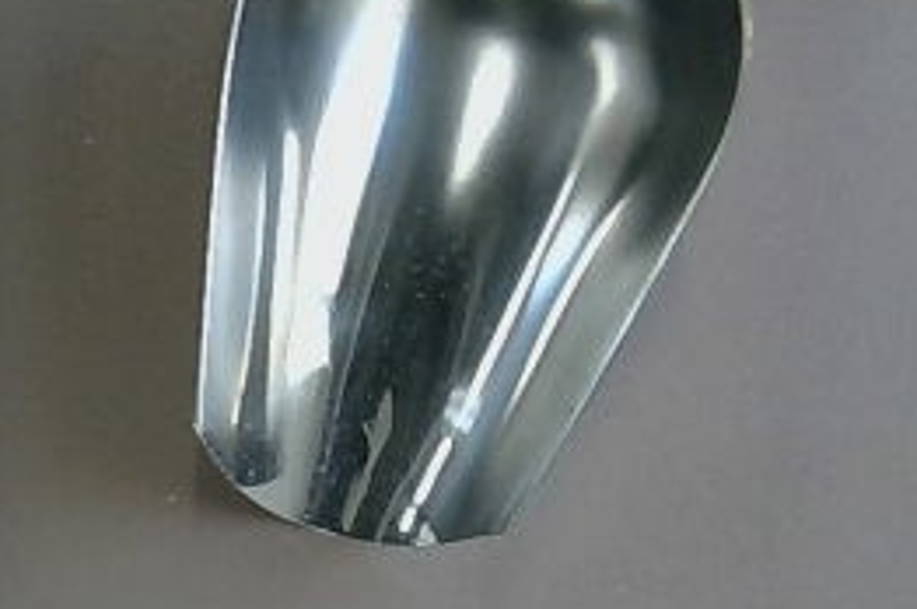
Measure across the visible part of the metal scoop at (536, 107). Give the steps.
Real size ≈ 9.4 cm
Edges: (228, 64), (720, 134)
Apparent size = √((720 − 228)² + (134 − 64)²) = 497 px
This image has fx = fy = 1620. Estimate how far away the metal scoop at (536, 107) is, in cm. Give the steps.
Distance from the camera = focal length × real size / apparent size = 1620 × 9.4 / 497 = 30.6 cm
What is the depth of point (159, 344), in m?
0.34
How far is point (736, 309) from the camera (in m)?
0.34
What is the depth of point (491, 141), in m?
0.32
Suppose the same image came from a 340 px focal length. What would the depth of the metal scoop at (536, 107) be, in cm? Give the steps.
Distance from the camera = focal length × real size / apparent size = 340 × 9.4 / 497 = 6.4 cm
